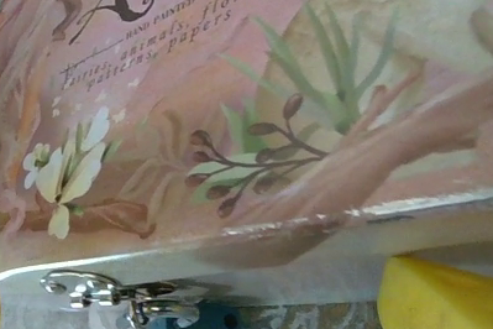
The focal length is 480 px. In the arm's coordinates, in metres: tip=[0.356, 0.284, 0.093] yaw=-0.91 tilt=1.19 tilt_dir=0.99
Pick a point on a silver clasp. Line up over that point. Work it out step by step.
Silver clasp: at (109, 291)
Going straight down, the gripper lands at: (188, 284)
Gap right in the picture ≈ -0.028 m
Gap up in the picture ≈ 0.005 m
Picture right, in the arm's axes = (cos(yaw), sin(yaw)) = (cos(-0.91), sin(-0.91)) = (0.614, -0.790)
Picture up, in the arm's axes = (-sin(yaw), cos(yaw)) = (0.790, 0.614)
Move = gap right × picture right + gap up × picture up = -0.028 × (0.614, -0.790) + 0.005 × (0.790, 0.614) = (-0.013, 0.025) m
Goal = tip + move = (0.356, 0.284) + (-0.013, 0.025) = (0.343, 0.309) m
Distance to move = √((-0.013)² + 0.025²) = 0.028 m
Lined up already (within 0.02 m)? 0.028 ≥ 0.02, so no
